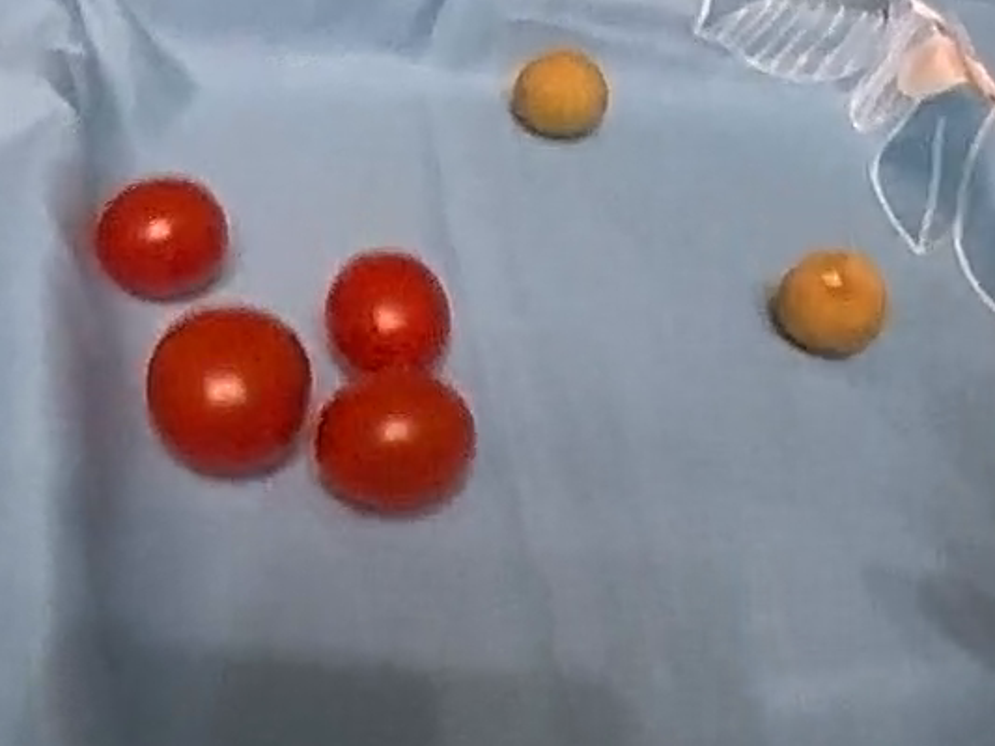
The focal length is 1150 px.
If one person said the larger tomato at (223, 377) is left of the brownish round fruit at (835, 301) and another said the brownish round fruit at (835, 301) is left of the larger tomato at (223, 377), which claim would be wrong, the first claim or the second claim? the second claim
If I'm facing the camera, should I look to my right or left of the brownish round fruit at (835, 301) to find the larger tomato at (223, 377)? right
